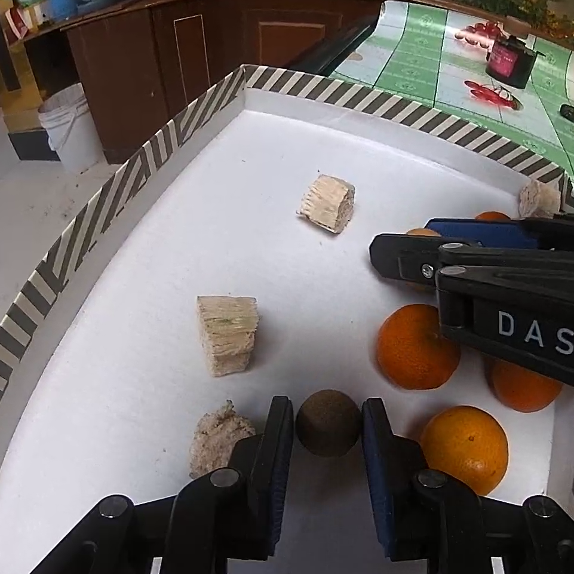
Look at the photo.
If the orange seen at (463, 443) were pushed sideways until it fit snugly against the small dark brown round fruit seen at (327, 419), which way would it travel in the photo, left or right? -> left
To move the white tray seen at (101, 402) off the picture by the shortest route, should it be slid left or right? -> left
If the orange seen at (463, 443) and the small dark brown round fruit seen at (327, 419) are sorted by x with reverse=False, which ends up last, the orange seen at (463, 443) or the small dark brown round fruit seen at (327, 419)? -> the orange
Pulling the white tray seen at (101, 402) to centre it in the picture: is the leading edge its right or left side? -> right
